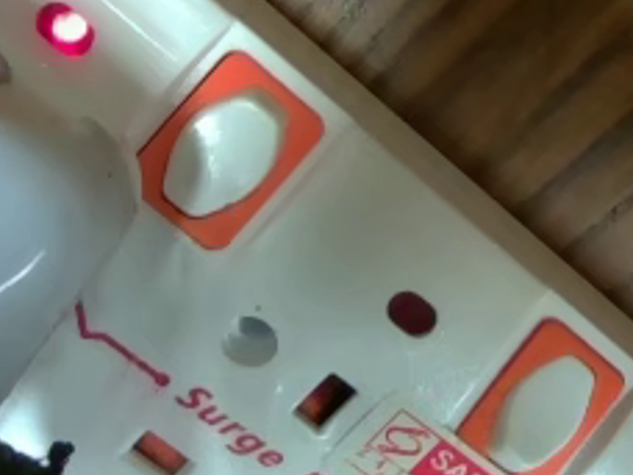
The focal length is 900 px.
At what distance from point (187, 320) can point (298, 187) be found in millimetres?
23

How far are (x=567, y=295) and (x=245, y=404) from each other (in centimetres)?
4.6

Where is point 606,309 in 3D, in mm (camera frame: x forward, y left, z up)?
(132, -44, -11)

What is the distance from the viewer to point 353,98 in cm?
12.3

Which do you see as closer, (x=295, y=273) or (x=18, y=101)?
(x=18, y=101)

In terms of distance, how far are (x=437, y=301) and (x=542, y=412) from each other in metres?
0.021

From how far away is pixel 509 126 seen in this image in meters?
0.131

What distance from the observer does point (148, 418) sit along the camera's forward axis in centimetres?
12.9

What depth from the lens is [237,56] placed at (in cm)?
11.4

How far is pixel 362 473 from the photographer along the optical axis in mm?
126

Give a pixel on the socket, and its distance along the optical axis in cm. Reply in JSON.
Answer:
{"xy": [365, 256], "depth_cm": 11.7}

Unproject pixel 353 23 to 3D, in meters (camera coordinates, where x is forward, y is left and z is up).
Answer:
(0.129, -0.006, 0.031)

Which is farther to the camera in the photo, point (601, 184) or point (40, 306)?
point (601, 184)

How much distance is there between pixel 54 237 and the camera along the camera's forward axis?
3.55 inches

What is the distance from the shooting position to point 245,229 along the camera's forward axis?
0.117 meters

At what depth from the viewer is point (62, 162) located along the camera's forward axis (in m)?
0.091
